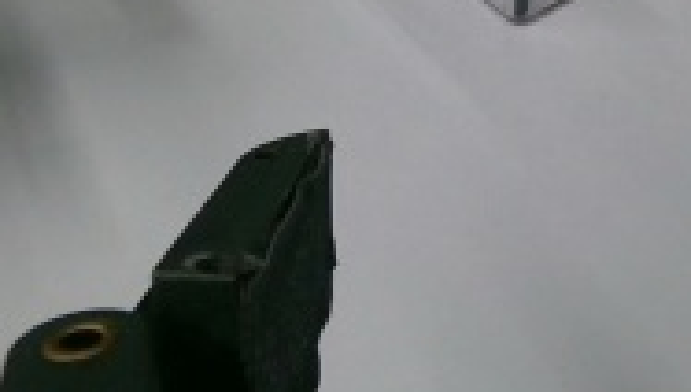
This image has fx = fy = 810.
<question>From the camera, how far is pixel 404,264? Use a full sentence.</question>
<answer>Seen from the camera, pixel 404,264 lies at a depth of 9.4 in.</answer>
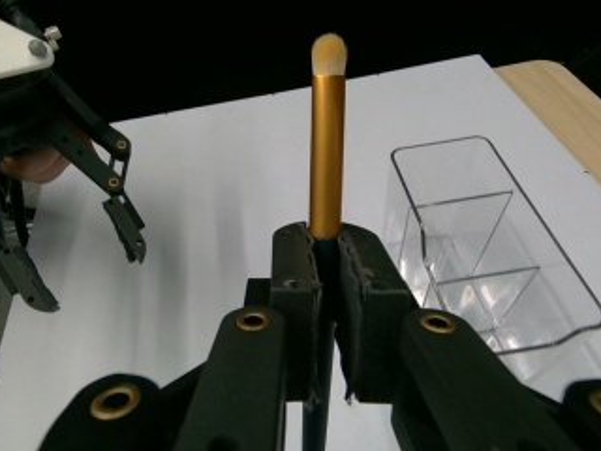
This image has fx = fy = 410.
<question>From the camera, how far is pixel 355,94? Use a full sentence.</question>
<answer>Seen from the camera, pixel 355,94 lies at a depth of 18.2 in.</answer>
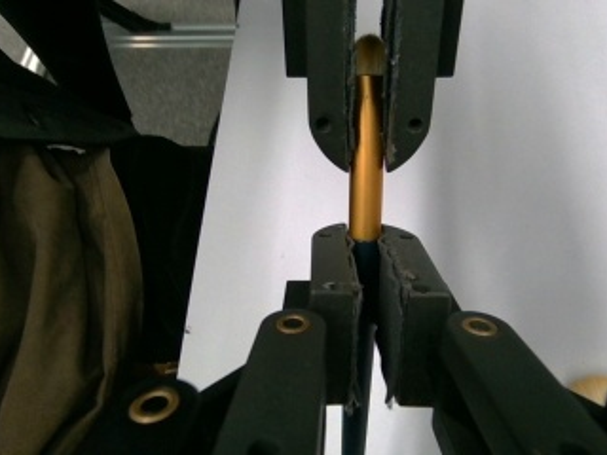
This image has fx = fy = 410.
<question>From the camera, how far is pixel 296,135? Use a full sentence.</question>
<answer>Seen from the camera, pixel 296,135 lies at a depth of 9.5 in.</answer>
